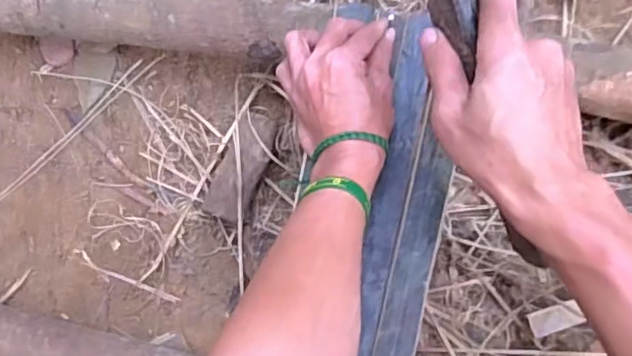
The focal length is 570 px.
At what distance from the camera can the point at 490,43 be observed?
14.84 inches

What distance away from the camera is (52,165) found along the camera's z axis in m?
0.63

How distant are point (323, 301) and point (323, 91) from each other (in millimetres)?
191

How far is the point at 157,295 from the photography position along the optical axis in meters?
0.61

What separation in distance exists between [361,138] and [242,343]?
21.6 centimetres

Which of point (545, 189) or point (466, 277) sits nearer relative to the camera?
point (545, 189)

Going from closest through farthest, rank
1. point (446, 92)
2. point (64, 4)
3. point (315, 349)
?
1. point (315, 349)
2. point (446, 92)
3. point (64, 4)

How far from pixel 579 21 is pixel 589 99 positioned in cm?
14.0

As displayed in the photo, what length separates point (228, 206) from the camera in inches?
22.86

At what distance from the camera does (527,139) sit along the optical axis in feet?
1.19

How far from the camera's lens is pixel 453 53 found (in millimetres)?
402

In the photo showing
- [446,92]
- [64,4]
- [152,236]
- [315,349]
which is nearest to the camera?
[315,349]

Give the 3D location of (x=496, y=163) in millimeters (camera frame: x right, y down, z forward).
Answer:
(103, -7, 371)

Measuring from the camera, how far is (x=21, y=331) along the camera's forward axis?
1.716 ft

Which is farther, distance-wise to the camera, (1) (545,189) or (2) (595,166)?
(2) (595,166)

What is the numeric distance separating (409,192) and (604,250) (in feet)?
0.65

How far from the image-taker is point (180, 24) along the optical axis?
0.55 meters

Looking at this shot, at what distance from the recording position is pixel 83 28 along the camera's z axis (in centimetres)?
55.9

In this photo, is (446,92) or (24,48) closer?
(446,92)

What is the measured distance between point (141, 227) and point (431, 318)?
0.33 m

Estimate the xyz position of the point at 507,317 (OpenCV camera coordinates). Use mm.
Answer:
(186, 143, 615)

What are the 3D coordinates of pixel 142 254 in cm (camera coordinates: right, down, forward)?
(-19.8, 8.7, 61.5)

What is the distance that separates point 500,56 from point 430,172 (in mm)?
162
